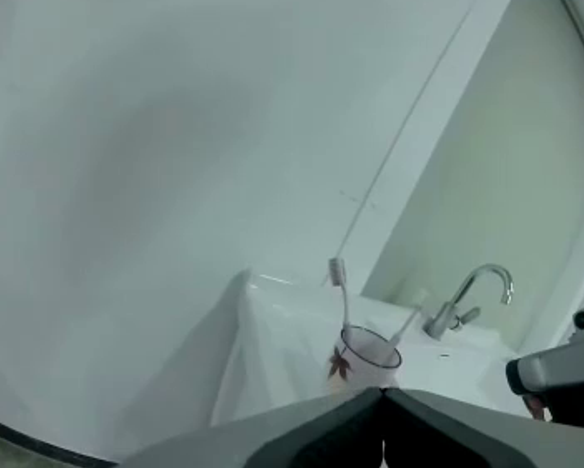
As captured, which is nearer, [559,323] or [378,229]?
[378,229]

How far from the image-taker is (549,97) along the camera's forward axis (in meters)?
0.68

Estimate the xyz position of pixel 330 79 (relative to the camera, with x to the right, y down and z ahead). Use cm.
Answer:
(5.4, -28.4, 43.2)

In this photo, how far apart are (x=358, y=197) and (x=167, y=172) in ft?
1.13

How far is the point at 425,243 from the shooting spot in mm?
727

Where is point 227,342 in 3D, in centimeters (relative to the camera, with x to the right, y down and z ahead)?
(-14.4, 21.9, 51.7)

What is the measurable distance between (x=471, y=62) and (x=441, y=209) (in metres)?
0.44

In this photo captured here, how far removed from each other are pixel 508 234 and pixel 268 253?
99.8 centimetres

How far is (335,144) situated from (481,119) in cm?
61.1

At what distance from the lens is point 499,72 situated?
620 mm

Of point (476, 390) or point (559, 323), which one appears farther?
point (559, 323)

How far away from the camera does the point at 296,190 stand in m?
0.47

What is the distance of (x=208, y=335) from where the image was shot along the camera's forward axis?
1.662 ft

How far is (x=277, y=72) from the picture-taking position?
41.8 centimetres

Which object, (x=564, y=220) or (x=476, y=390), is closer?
(x=476, y=390)

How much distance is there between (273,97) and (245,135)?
0.264 feet

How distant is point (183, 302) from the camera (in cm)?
48.2

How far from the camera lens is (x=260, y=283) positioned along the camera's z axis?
1.527 ft

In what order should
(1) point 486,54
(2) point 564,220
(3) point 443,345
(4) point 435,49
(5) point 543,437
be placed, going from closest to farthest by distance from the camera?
(5) point 543,437
(4) point 435,49
(3) point 443,345
(1) point 486,54
(2) point 564,220

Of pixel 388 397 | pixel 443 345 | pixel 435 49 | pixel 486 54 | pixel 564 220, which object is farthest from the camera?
pixel 564 220

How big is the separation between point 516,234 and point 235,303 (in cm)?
114.3

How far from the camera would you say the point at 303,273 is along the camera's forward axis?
1.670 feet

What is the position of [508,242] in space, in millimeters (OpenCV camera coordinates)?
(919, 13, 819)
